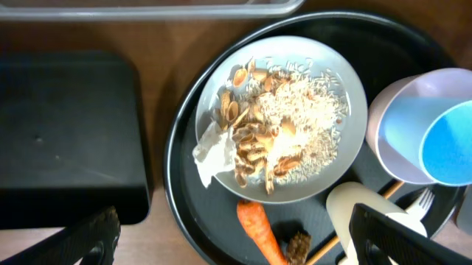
Q: A vertical line starts at the photo's centre and slides sideways. To cross the plate at (352, 87) before reaching a side edge, which way should it slide, left or right?
(1) left
(2) right
A: (2)
Q: Pushing the plate at (352, 87) from its right side in the image, would it travel toward the edge or the middle of the photo?
(1) the edge
(2) the middle
A: (2)
Q: Would swinging the camera left bring the black tray at (66, 132) closer to the middle of the image?
(1) yes
(2) no
A: (1)
